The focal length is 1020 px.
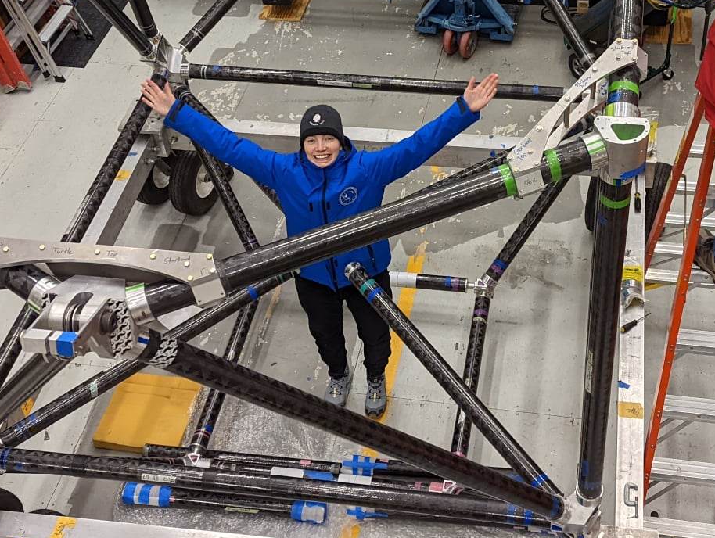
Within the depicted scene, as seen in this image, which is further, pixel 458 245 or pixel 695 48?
pixel 695 48

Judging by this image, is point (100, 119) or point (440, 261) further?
point (100, 119)

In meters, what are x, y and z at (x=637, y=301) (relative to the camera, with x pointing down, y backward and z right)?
(0.13, -4.16, 1.16)

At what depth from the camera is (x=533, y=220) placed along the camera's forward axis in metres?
4.92

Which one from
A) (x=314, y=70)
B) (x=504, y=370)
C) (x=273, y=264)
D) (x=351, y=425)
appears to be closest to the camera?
(x=273, y=264)

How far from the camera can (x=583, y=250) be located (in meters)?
5.66

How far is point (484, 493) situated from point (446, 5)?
4.46m

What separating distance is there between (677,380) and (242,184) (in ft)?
9.47

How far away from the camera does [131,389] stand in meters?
5.15

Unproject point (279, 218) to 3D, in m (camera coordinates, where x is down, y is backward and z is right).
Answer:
(-0.31, -6.16, -0.46)

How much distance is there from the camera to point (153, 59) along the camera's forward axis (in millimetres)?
4990

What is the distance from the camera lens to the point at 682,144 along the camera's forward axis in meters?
4.16

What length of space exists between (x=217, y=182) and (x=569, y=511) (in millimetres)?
2617

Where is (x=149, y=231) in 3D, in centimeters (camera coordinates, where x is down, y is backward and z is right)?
(-23, -609, -120)

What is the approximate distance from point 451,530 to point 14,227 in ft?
10.7

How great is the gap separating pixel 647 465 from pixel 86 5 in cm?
581

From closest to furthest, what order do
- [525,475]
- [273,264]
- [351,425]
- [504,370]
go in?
[273,264], [351,425], [525,475], [504,370]

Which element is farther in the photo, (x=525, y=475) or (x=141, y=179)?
(x=141, y=179)

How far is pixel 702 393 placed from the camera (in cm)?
493

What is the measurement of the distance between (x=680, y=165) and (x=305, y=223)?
1649 mm

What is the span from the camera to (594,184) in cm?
279

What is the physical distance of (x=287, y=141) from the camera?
5.60 metres

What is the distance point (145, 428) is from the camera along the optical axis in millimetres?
4995
